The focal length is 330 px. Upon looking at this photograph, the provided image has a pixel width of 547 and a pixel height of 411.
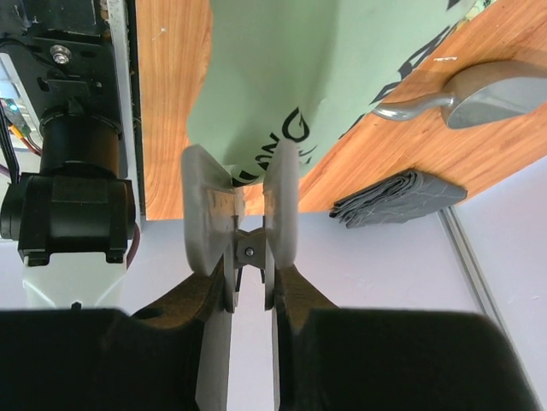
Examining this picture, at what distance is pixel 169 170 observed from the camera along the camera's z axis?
1.426ft

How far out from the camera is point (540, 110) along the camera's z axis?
0.46 meters

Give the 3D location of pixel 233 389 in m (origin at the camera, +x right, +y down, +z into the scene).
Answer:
(-0.010, 0.049, 0.087)

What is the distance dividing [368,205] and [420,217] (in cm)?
19.8

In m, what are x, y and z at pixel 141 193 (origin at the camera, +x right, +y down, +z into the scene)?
(-0.186, -0.015, 0.477)

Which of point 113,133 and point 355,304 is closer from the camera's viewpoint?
point 113,133

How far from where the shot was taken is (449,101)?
34.7 cm

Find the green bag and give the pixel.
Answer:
(273, 77)

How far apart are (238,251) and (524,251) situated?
77.6 centimetres

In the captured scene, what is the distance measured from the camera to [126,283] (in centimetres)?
55.0

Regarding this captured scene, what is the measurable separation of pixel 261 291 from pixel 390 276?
0.30 metres

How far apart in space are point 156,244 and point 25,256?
379mm

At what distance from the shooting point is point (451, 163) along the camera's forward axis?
0.57m

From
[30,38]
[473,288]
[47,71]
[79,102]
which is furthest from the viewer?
[473,288]

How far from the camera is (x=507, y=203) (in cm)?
71.0

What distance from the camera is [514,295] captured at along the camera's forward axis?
70.4cm

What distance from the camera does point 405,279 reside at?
72.8 cm

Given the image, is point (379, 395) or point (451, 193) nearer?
point (379, 395)
